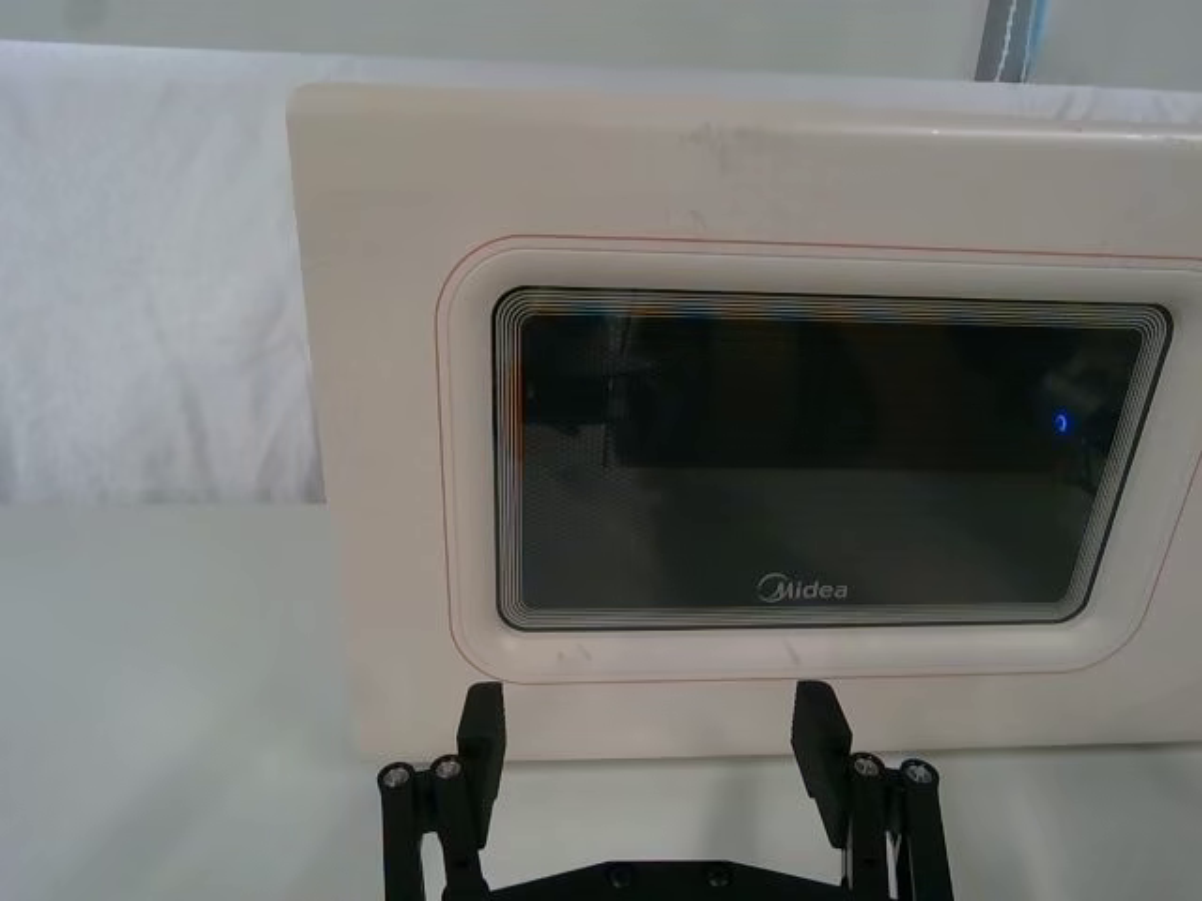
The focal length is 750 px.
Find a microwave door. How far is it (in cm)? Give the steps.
Position in the image: (789, 472)
Edge pixels: (494, 458), (1133, 458)
Size in the image = 1133 − 494 = 639 px
Real size ≈ 22.6 cm
Distance = focal length × real size / size in the image = 750 × 22.6 / 639 = 26.5 cm
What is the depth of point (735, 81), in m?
0.527
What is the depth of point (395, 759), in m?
0.284
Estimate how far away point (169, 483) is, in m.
0.595
